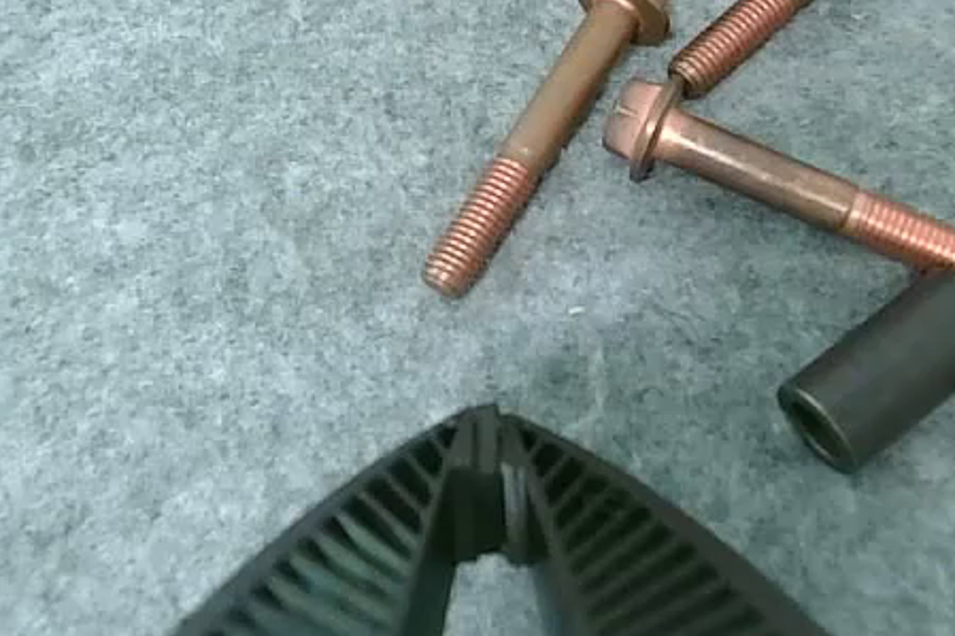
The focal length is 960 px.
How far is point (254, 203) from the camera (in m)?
0.187
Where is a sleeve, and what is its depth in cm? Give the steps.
Position in the image: (894, 371)
Endpoints: (859, 323), (931, 411)
Span in the image = sqrt((931 - 859)^2 + (411 - 323)^2) = 114 px
Actual span: about 1.7 cm
Depth = focal length * actual span / span in the image = 960 * 1.7 / 114 = 14.3 cm
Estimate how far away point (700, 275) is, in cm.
17.5
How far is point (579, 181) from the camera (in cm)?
18.4
